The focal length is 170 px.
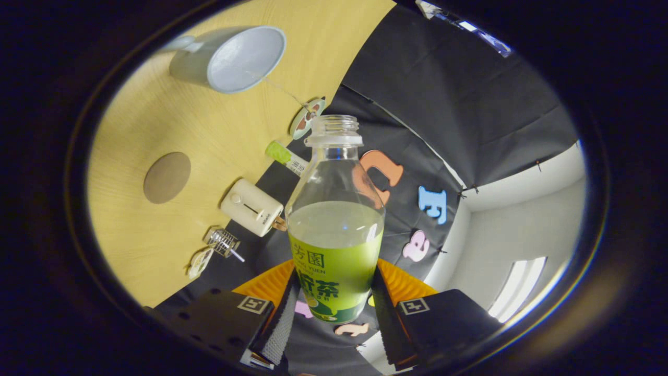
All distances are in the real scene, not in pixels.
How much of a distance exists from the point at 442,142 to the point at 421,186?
16.40 inches

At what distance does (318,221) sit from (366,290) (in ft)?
0.268

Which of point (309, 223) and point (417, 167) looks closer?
point (309, 223)

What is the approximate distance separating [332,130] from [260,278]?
0.124 meters

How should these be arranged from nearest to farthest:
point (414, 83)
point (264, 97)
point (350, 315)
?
point (350, 315) < point (264, 97) < point (414, 83)

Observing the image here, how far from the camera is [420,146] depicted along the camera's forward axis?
3.554ft

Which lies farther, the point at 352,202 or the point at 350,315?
the point at 350,315

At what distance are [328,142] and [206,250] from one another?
0.751 metres

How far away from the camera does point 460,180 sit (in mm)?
1212

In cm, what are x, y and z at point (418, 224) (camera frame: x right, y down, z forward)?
(52.6, 25.3, 100.4)

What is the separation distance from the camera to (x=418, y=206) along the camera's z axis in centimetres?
102.4

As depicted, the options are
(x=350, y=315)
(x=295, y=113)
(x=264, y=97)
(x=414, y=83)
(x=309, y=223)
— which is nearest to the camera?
(x=309, y=223)

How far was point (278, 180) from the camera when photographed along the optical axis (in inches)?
29.07

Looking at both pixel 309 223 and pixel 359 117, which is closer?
pixel 309 223

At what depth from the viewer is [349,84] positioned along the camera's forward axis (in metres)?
0.903

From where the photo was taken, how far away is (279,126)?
55.8 centimetres

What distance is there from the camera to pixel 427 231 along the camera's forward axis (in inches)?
40.66

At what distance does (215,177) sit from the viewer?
0.382m

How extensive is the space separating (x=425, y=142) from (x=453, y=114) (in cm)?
37.2

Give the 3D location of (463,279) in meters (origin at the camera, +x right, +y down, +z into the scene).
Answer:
(1.446, 1.162, 1.241)

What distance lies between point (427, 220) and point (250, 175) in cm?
111.8

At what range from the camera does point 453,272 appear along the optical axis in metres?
1.371

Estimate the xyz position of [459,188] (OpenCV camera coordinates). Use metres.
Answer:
(1.087, -0.033, 1.225)
